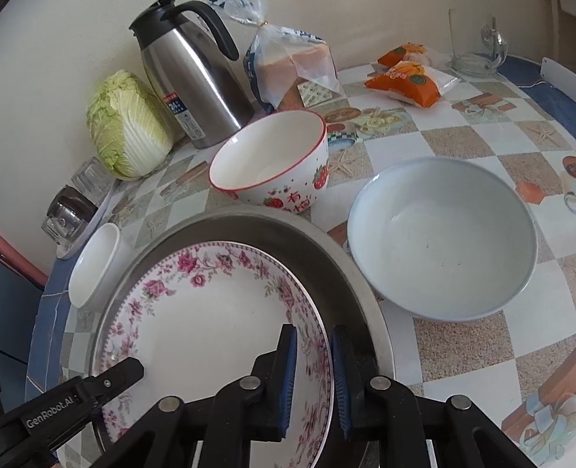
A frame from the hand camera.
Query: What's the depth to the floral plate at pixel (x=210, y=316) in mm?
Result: About 176 mm.
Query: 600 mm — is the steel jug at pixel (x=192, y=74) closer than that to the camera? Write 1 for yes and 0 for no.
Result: 1
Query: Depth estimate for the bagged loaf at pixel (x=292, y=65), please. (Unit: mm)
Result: About 304 mm.
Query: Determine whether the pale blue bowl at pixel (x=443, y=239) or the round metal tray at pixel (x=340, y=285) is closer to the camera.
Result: The round metal tray.
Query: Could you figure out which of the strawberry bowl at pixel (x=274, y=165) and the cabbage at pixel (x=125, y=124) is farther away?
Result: The cabbage.
